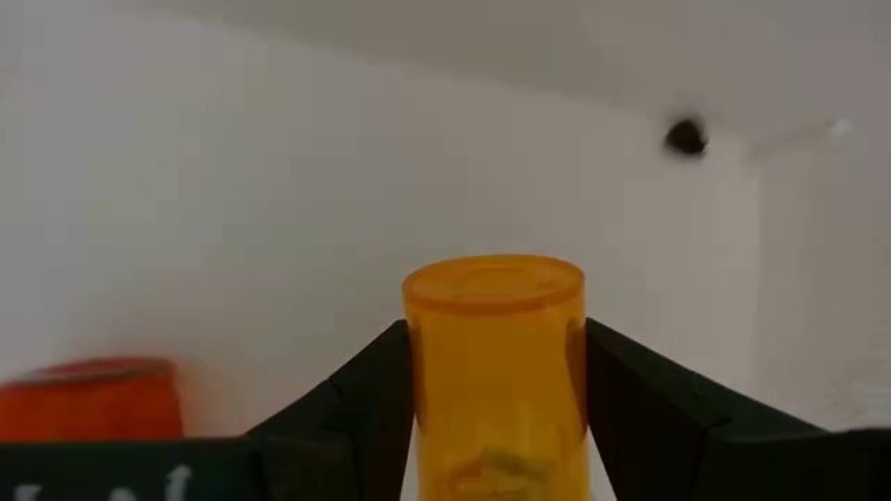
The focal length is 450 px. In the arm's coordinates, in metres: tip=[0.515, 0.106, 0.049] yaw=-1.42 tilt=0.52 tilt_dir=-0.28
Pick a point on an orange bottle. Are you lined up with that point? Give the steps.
Orange bottle: at (496, 363)
Spot straight below the gripper: (490, 333)
Gap right in the image ≈ -0.007 m
Gap up in the image ≈ -0.004 m
Image right, in the arm's axes = (cos(yaw), sin(yaw)) = (cos(-1.42), sin(-1.42)) = (0.150, -0.989)
Image up, in the arm's axes = (-sin(yaw), cos(yaw)) = (0.989, 0.150)
Move = gap right · image right + gap up · image up = -0.007 · (0.150, -0.989) + (-0.004) · (0.989, 0.150) = (-0.005, 0.006) m
New position = tip + move = (0.515, 0.106) + (-0.005, 0.006) = (0.510, 0.112) m
Length of the move = √((-0.005)² + 0.006²) = 0.008 m
Lined up (within 0.02 m)? 0.008 < 0.02, so yes
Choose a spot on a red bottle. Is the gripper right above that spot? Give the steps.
Red bottle: at (91, 397)
Spot straight below the gripper: (490, 333)
Gap right in the image ≈ -0.098 m
Gap up in the image ≈ -0.017 m
Image right, in the arm's axes = (cos(yaw), sin(yaw)) = (cos(-1.42), sin(-1.42)) = (0.150, -0.989)
Image up, in the arm's axes = (-sin(yaw), cos(yaw)) = (0.989, 0.150)
Move = gap right · image right + gap up · image up = -0.098 · (0.150, -0.989) + (-0.017) · (0.989, 0.150) = (-0.032, 0.094) m
New position = tip + move = (0.515, 0.106) + (-0.032, 0.094) = (0.483, 0.200) m
Length of the move = √((-0.032)² + 0.094²) = 0.099 m
Lined up (within 0.02 m)? 0.099 ≥ 0.02, so no
